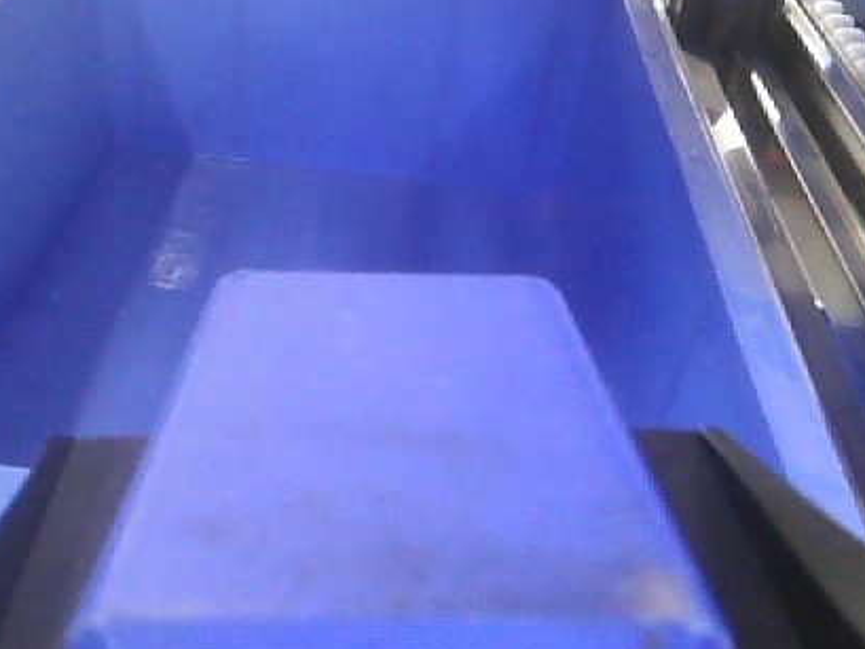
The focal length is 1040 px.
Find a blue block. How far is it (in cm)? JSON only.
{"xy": [396, 544], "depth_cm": 7.0}
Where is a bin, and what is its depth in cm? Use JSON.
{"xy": [170, 100], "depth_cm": 70.1}
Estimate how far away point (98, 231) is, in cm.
63.8
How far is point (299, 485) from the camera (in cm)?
7.6
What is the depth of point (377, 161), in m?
0.717
